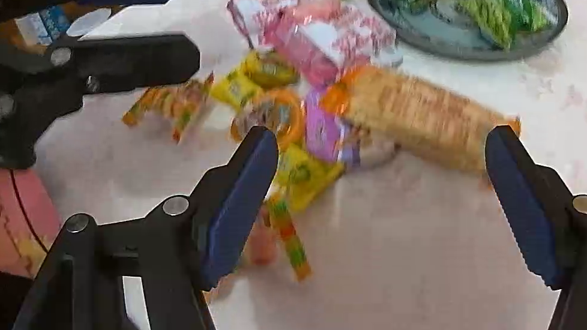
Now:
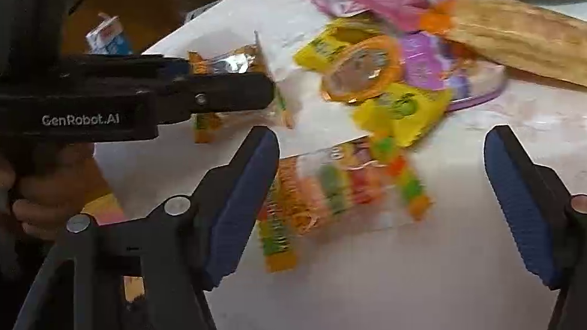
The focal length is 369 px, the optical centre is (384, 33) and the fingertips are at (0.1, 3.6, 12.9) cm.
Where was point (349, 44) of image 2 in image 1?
[261, 89]
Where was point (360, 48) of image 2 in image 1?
[269, 98]
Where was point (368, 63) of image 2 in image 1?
[274, 116]
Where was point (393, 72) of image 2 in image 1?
[294, 131]
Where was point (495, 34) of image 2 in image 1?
[388, 121]
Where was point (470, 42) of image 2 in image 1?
[364, 123]
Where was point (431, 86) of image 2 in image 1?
[326, 155]
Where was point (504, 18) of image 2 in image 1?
[401, 103]
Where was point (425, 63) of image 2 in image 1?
[324, 128]
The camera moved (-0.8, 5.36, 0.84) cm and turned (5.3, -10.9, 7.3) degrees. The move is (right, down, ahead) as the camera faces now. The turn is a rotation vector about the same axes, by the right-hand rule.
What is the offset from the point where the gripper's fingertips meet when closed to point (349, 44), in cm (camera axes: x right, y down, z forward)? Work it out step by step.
Same point in image 1: (261, 89)
Lens distortion: small
Without the rotation = (261, 89) rotated by (-5.3, 10.9, -7.3) degrees = (343, 132)
Parallax in y = 132 − 44 = 88 px
Pixels from centre = 132 − 33 = 99 px
Depth = (focal length × move down − pixels from centre × move ahead) / parallax = (369 × 5.36 − 99 × 0.84) / 88 = (1977.84 − 83.16) / 88 = 1894.68 / 88 = 21.5 cm
Right of the camera = (x − centre x) × depth / focal length = (349 − 384) × 21.5 / 369 = -2.0 cm
Down from the camera = (y − centre y) × depth / focal length = (44 − 33) × 21.5 / 369 = 0.6 cm
From the fingertips = (right, down, depth) − fingertips = (-2.0, 0.6, 21.5) − (0.1, 3.6, 12.9) = (-2.1, -3.0, 8.6) cm
Between the fingers? no
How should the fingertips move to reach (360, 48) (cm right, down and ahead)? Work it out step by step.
Same point in image 1: (269, 98)
Lens distortion: small
Without the rotation = (269, 98) rotated by (-5.3, 10.9, -7.3) degrees = (352, 140)
Parallax in y = 140 − 48 = 92 px
Pixels from centre = 140 − 33 = 107 px
Depth = (focal length × move down − pixels from centre × move ahead) / parallax = (369 × 5.36 − 107 × 0.84) / 92 = (1977.84 − 89.88) / 92 = 1887.96 / 92 = 20.5 cm
Right of the camera = (x − centre x) × depth / focal length = (360 − 384) × 20.5 / 369 = -1.3 cm
Down from the camera = (y − centre y) × depth / focal length = (48 − 33) × 20.5 / 369 = 0.8 cm
From the fingertips = (right, down, depth) − fingertips = (-1.3, 0.8, 20.5) − (0.1, 3.6, 12.9) = (-1.4, -2.8, 7.6) cm
Between the fingers? no
